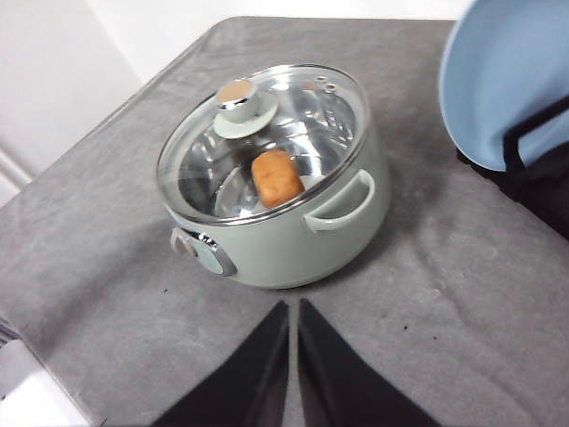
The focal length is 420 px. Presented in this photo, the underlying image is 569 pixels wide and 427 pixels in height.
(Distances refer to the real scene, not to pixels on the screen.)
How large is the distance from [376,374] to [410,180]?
0.463 m

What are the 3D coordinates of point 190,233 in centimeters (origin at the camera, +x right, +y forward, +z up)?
(-9.4, 42.1, -2.0)

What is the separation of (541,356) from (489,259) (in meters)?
0.102

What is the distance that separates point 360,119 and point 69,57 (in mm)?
1354

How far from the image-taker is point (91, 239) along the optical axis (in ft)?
2.156

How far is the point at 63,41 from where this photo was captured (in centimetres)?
139.1

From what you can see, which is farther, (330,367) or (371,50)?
(371,50)

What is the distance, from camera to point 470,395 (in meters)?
0.347

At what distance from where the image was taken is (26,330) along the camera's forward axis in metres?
0.577

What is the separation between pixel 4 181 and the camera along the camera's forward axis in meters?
1.391

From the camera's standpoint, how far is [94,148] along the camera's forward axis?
842 millimetres

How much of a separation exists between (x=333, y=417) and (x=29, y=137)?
161.2 centimetres

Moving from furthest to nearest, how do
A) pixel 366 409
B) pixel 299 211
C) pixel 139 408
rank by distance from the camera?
pixel 139 408, pixel 299 211, pixel 366 409

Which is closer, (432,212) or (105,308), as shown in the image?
(432,212)

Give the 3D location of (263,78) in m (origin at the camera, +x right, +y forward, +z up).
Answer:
(-0.025, 0.496, 0.159)

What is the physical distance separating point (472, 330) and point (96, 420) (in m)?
0.394

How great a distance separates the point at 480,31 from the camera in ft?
1.319

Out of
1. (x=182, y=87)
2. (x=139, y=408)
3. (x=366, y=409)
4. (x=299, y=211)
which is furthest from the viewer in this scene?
(x=182, y=87)

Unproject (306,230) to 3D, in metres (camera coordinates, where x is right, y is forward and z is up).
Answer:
(0.020, 0.382, -0.016)

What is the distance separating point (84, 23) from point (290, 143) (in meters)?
1.257

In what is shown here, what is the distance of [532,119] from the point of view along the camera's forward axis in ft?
1.357

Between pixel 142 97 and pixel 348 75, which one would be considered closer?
pixel 348 75

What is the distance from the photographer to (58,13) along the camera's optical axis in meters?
1.356
